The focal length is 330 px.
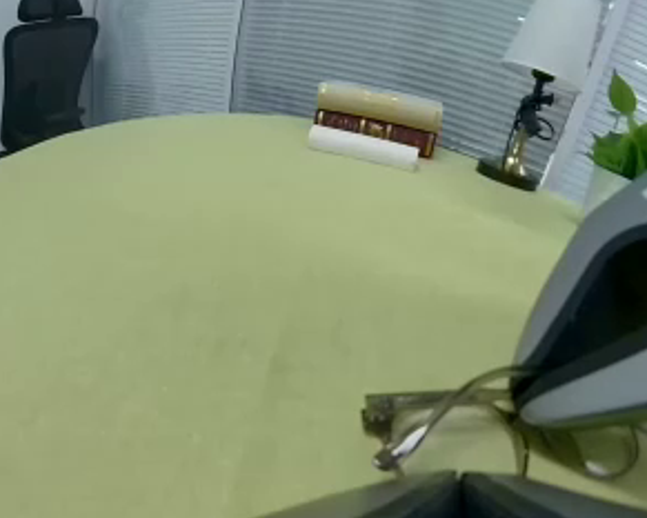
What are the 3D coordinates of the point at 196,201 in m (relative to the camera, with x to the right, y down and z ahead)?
(-0.109, -0.050, 0.302)

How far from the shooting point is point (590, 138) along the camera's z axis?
0.647 metres

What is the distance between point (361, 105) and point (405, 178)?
8.64 inches

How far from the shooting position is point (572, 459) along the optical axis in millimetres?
99

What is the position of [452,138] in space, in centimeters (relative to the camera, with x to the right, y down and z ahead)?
(33.1, -33.9, 85.5)

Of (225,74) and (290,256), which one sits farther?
(225,74)

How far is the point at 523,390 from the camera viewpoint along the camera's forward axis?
0.373 ft

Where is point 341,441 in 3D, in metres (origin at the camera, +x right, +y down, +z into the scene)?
(0.003, 0.067, 0.117)

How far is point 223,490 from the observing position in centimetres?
10.0

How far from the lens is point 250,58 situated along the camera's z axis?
1119mm

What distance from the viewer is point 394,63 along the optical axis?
2.862ft

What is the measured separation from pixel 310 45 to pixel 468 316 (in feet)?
3.485

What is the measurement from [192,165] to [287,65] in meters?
0.835

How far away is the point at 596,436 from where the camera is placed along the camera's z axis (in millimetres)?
106

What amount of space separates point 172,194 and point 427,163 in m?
0.416

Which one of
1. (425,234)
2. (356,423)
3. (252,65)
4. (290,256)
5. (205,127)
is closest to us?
(356,423)

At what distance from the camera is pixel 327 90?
59.1 centimetres

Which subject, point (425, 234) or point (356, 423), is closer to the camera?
point (356, 423)

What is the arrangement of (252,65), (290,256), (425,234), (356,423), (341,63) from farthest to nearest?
(252,65) > (341,63) > (425,234) > (290,256) > (356,423)

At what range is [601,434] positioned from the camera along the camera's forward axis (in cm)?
10.7

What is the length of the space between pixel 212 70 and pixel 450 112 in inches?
34.74

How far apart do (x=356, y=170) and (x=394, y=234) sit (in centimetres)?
19.1

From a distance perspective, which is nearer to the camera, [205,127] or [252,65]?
[205,127]
